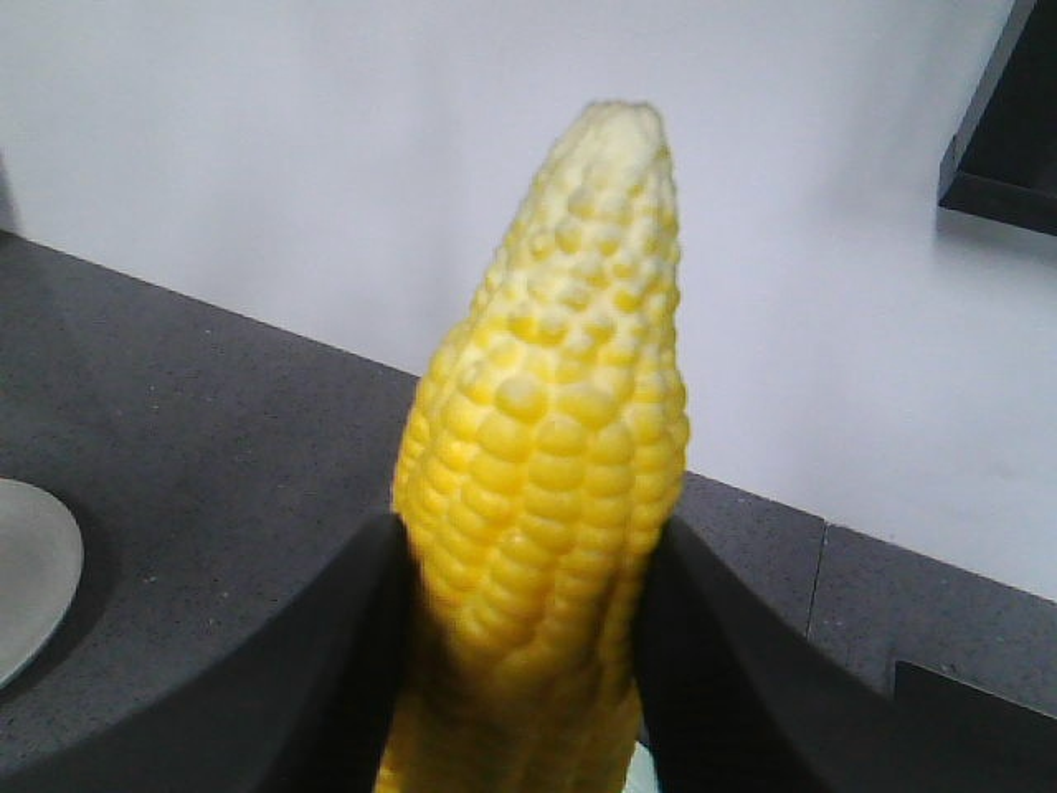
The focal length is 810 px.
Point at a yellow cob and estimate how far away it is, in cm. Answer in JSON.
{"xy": [537, 486], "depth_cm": 9.6}
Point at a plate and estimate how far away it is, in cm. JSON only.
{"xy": [42, 552], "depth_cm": 55.1}
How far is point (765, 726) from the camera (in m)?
0.072
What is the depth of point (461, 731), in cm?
10.5
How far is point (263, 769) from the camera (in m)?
0.061
